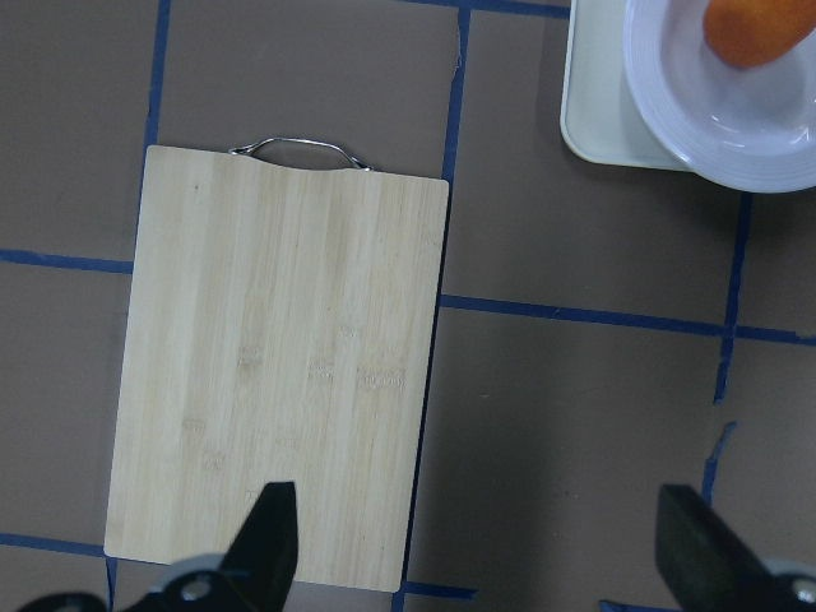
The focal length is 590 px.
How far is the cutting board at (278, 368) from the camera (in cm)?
47.6
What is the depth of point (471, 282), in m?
0.477
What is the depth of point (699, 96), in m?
0.471
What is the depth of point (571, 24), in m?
0.466
